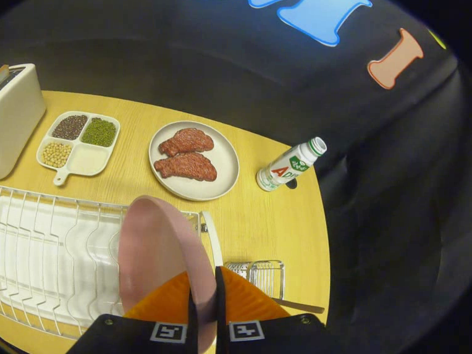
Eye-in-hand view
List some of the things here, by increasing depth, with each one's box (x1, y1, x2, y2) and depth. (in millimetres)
white divided tray: [36, 111, 120, 186], 323 mm
white bottle: [256, 137, 327, 192], 366 mm
fried chicken piece: [154, 153, 217, 182], 408 mm
fried chicken piece: [159, 128, 214, 157], 427 mm
white round plate: [148, 121, 239, 201], 460 mm

